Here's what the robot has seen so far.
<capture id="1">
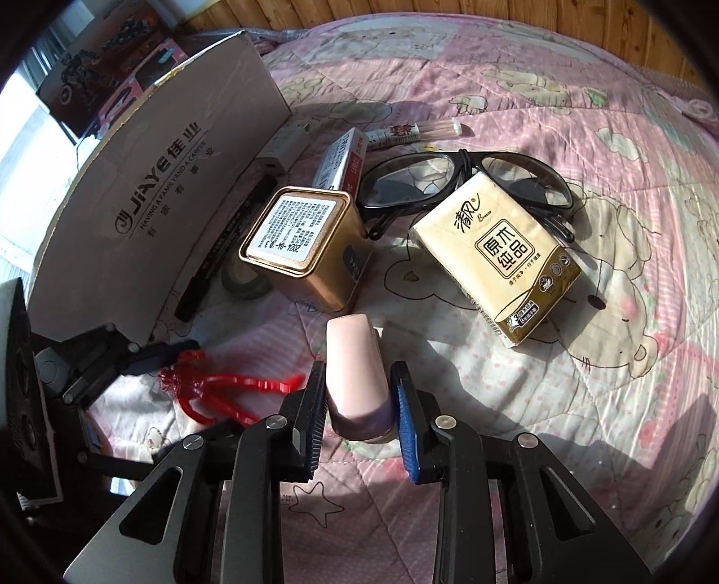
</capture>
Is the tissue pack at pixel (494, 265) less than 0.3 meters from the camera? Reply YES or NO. YES.
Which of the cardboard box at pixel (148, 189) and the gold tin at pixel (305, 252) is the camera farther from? The cardboard box.
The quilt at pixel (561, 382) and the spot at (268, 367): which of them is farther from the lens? The spot at (268, 367).
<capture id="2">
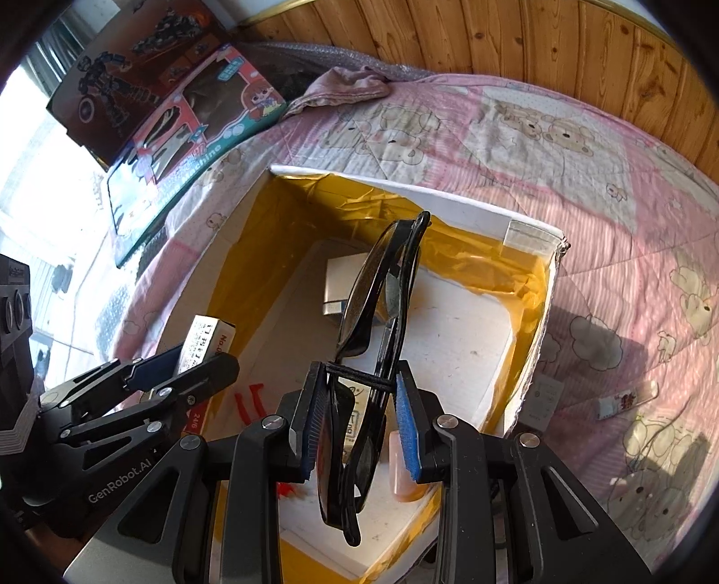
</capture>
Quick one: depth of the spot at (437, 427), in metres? 0.07 meters.
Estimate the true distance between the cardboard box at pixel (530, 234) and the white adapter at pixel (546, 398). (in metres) 0.13 meters.
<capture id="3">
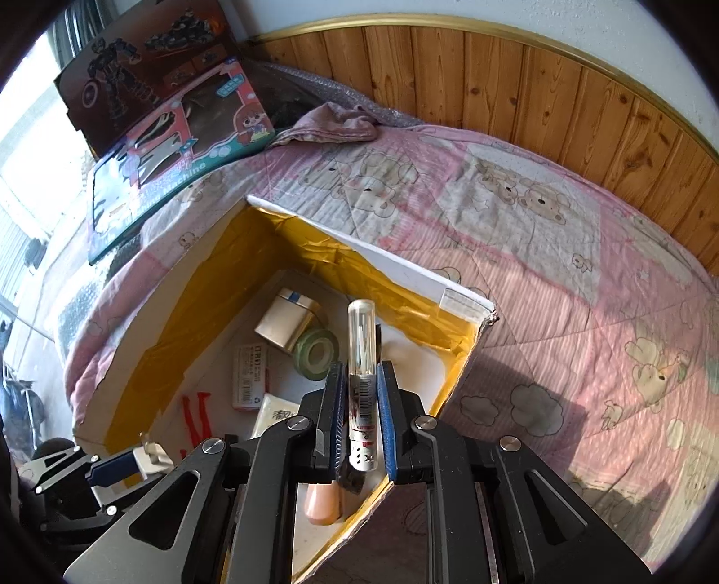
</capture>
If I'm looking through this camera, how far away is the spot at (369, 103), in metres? 0.44 meters.
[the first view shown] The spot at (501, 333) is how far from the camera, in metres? 0.11 meters.
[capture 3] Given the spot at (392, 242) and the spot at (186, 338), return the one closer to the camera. The spot at (186, 338).
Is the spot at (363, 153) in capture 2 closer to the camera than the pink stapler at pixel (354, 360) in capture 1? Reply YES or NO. NO.
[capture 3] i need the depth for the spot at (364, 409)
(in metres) 0.11 meters.
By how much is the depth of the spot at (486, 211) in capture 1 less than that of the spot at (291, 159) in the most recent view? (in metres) 0.31 meters.
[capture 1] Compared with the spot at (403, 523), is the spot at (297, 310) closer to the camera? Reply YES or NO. NO.
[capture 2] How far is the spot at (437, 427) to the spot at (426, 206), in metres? 0.13 meters.
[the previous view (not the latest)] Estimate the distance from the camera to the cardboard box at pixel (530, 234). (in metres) 0.13 meters.
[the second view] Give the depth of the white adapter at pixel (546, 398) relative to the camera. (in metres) 0.17 meters.
